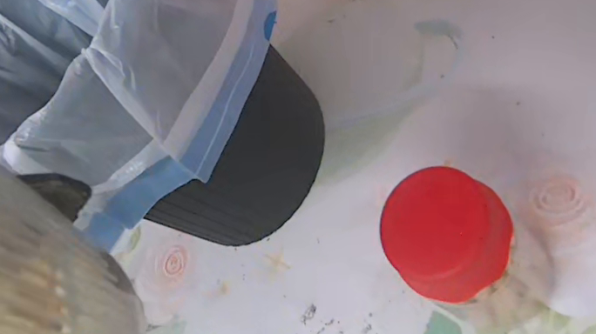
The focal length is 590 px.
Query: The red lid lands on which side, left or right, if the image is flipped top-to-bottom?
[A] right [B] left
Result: [A]
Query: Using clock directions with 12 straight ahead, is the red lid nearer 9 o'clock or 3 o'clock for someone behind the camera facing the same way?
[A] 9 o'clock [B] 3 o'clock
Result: [B]
